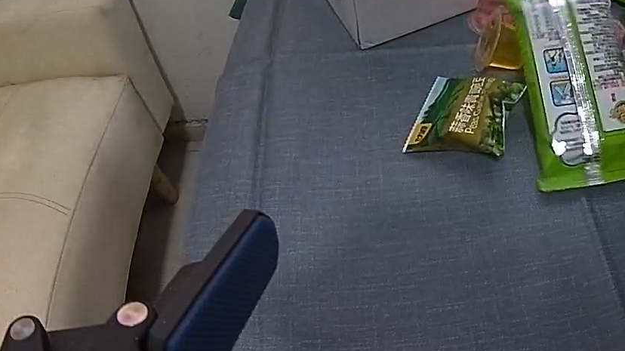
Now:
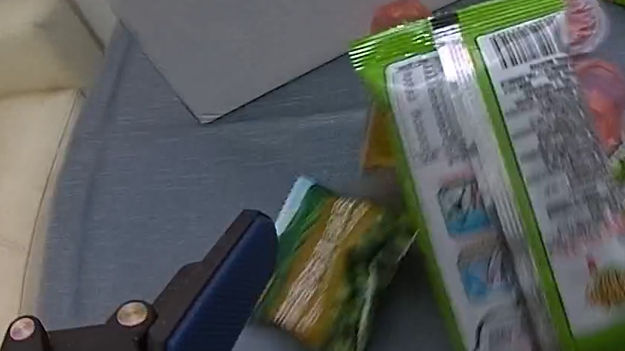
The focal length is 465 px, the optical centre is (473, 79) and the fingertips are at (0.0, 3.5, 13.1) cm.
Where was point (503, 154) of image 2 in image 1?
[575, 40]
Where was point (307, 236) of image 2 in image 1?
[457, 96]
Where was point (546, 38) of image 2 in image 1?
out of view
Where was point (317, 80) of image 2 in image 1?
[434, 30]
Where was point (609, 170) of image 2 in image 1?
[622, 57]
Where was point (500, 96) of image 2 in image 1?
[576, 15]
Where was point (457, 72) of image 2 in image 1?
[556, 2]
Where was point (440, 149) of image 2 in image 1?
[545, 33]
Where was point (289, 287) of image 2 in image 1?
[453, 117]
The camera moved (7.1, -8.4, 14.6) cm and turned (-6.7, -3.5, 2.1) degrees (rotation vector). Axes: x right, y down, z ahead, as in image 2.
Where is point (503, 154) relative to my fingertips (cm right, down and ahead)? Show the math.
Same point in image 1: (575, 40)
Lens distortion: small
Corrected for the turn = (575, 40) rotated by (6.7, 3.5, -2.1) degrees = (605, -21)
Shift in y = -21 - 154 = -175 px
Pixels from centre = -21 - 79 = -100 px
Depth = (focal length · move down - pixels from centre · move ahead) / shift = (465 · (-8.4) - (-100) · 14.6) / (-175) = (-3906 - (-1460)) / (-175) = -2446 / (-175) = 14.0 cm
Right of the camera = (x - centre x) · depth / focal length = (503 - 473) · 14.0 / 465 = 0.9 cm
Down from the camera = (y - centre y) · depth / focal length = (154 - 79) · 14.0 / 465 = 2.3 cm
From the fingertips = (right, down, depth) - fingertips = (0.9, 2.3, 14.0) - (0.0, 3.5, 13.1) = (0.9, -1.2, 0.9) cm
Between the fingers? maybe
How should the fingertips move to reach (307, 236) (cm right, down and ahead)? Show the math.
Same point in image 1: (457, 96)
Lens distortion: too large to triangulate
Estimated depth ≈ 16.1 cm
Right of the camera ≈ -6.3 cm
Down from the camera ≈ 6.0 cm
From the fingertips = (right, down, depth) - fingertips = (-6.3, 6.0, 16.1) - (0.0, 3.5, 13.1) = (-6.3, 2.5, 3.0) cm
Between the fingers? no
